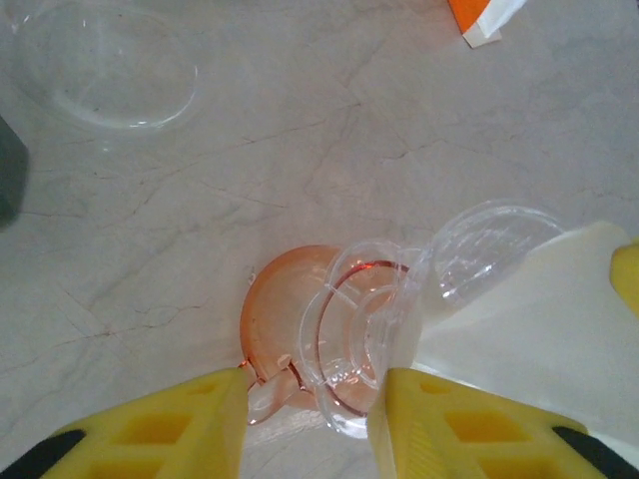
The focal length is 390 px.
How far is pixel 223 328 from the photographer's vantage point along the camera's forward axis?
24.3 cm

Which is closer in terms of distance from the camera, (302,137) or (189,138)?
(189,138)

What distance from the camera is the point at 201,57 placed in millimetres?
257

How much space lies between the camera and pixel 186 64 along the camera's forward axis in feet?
0.829

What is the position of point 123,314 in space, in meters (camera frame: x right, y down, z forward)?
(-0.108, 0.042, 0.220)

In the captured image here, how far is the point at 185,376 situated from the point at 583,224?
1.367ft

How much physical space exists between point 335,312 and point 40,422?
16.3 centimetres

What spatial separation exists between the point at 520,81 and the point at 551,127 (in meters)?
0.060

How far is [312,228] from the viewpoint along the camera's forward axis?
10.90 inches

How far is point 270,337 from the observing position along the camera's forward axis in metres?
0.252

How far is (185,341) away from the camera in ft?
0.763

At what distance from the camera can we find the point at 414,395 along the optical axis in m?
0.075

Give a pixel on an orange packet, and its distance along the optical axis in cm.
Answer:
(485, 16), 34.5 cm

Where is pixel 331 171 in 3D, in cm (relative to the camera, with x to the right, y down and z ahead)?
(1.3, -5.1, 28.9)

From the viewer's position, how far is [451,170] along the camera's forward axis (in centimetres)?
34.1

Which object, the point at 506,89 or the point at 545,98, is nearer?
the point at 506,89

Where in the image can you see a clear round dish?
[104, 64]

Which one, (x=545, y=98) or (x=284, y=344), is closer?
(x=284, y=344)

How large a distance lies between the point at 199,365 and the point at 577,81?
493mm

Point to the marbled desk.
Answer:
(300, 149)
